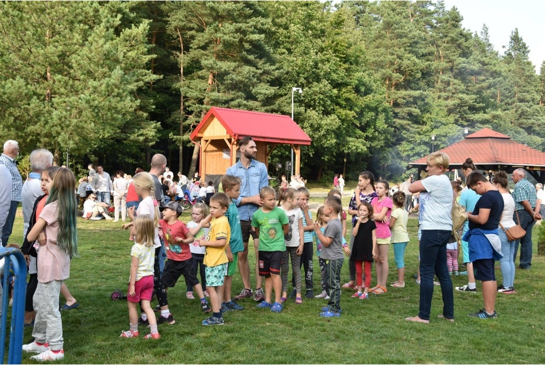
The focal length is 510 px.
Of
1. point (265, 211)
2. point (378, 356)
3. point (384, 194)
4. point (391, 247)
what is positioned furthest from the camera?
point (391, 247)

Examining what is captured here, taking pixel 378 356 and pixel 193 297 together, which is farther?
pixel 193 297

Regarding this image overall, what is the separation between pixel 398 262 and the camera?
825cm

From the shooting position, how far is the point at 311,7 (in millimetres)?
49375

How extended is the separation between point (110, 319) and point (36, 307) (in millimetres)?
1299

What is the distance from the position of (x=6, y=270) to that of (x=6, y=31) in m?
20.5

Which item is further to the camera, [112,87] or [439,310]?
[112,87]

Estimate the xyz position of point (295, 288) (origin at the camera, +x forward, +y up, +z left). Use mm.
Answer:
(7359, -1519, -324)

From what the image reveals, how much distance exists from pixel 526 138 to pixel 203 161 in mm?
49999

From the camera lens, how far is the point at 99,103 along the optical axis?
2131 cm

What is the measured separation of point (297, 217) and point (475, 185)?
7.70 ft

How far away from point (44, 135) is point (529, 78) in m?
68.9

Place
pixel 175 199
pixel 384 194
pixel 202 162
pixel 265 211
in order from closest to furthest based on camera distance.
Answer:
pixel 265 211
pixel 384 194
pixel 175 199
pixel 202 162

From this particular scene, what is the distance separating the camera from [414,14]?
69.1 metres

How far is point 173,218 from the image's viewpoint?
623 cm

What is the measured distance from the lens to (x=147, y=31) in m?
31.1

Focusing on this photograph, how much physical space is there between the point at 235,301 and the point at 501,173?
4.75 metres

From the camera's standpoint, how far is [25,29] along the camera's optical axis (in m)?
21.2

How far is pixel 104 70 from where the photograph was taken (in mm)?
22109

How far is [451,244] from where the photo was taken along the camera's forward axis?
8875mm

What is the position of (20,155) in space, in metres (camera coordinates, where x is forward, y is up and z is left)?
(25.28, 1.31, 12.42)

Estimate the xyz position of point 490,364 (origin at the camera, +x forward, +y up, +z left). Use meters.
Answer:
(4.78, -1.69, -2.04)

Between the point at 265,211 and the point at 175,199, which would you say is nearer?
the point at 265,211
